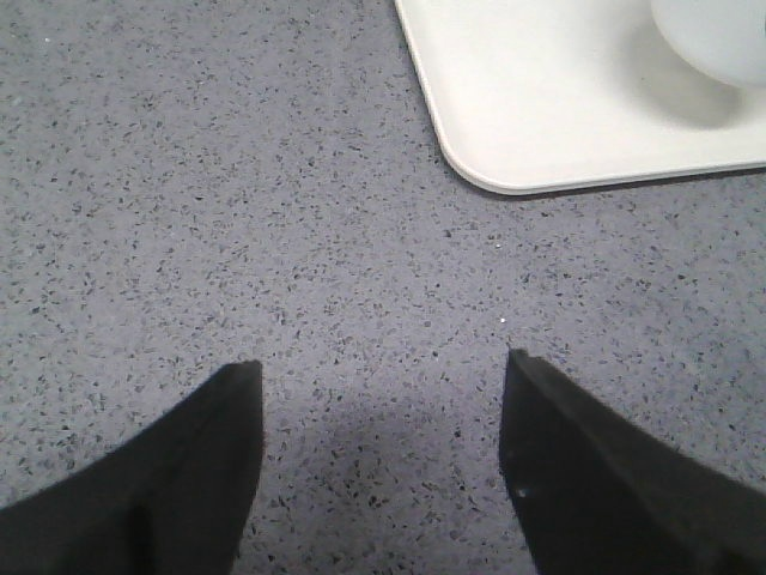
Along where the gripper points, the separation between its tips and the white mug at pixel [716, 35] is 18.7 cm.
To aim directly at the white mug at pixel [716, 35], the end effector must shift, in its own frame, up.
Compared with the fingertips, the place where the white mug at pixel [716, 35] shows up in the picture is higher.
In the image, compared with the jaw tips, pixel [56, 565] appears lower.
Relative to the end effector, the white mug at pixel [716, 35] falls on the right.
